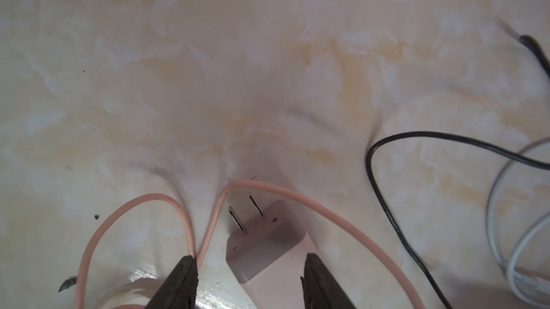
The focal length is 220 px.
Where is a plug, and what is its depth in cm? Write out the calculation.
Pixel: (269, 246)
Edges: (237, 280), (308, 233)
Size in pixels = sqrt((308 - 237)^2 + (280 - 233)^2) = 85 px
Actual size ≈ 4.1 cm
Distance = focal length * actual size / size in pixels = 220 * 4.1 / 85 = 10.6 cm
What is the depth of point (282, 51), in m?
0.13
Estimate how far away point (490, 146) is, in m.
0.14
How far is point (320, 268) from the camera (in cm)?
8.3
